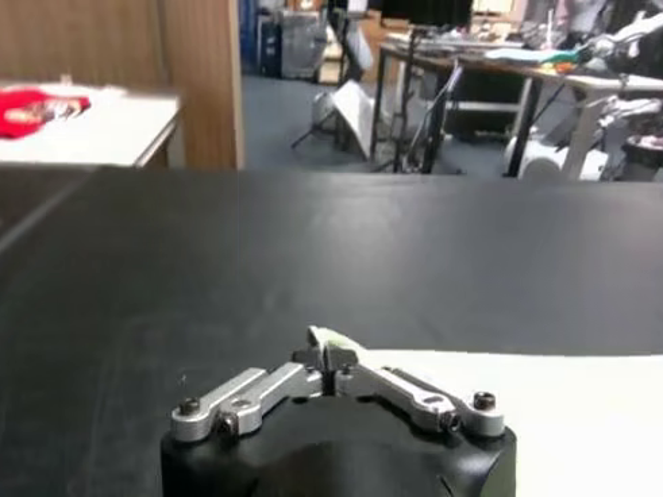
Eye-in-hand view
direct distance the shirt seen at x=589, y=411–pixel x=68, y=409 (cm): 29.4
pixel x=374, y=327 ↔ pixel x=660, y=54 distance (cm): 275.0
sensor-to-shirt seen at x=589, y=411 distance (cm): 26.9
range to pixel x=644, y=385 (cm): 27.5
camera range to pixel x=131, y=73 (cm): 121.0
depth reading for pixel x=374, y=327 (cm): 30.5
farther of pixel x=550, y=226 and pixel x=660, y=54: pixel x=660, y=54
